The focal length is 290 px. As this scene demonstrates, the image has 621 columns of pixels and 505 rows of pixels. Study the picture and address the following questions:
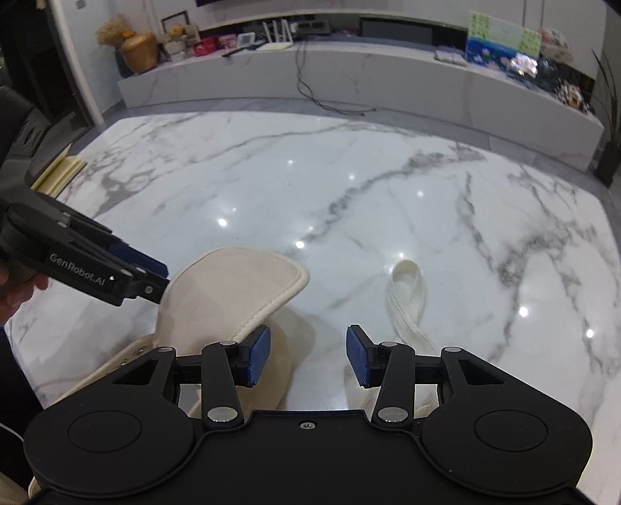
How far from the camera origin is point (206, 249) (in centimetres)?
29.6

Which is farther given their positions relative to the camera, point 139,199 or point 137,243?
point 139,199

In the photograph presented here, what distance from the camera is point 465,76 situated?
978mm

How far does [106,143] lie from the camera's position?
55.7 cm

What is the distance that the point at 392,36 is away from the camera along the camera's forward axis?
1.224 meters

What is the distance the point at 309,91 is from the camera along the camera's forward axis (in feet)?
4.604

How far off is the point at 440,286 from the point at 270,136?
1.107ft

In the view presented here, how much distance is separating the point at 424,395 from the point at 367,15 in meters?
1.801

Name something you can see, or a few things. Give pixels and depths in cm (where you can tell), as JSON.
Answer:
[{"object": "low white bench", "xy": [388, 86], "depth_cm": 119.9}, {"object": "flat cream lace", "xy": [406, 295]}]

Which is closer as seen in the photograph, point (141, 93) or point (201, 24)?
point (201, 24)

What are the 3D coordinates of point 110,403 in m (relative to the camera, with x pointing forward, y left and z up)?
(0.051, 0.047, -0.034)

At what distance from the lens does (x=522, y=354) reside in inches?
7.50

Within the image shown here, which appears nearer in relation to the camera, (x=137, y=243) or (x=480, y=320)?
(x=480, y=320)

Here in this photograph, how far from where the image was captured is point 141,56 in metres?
1.559

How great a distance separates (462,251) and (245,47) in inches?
72.10

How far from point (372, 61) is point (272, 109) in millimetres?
603

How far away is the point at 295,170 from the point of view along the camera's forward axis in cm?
36.4

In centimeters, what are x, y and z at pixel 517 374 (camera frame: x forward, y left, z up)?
(18.1, -17.4, -9.3)
